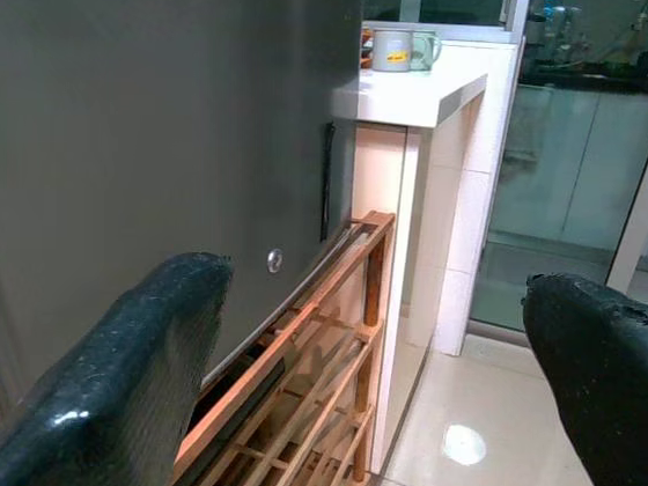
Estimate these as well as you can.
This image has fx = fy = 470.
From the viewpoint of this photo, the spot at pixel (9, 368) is 21cm away.
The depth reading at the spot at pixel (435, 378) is 121cm.
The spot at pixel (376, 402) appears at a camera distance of 82cm.
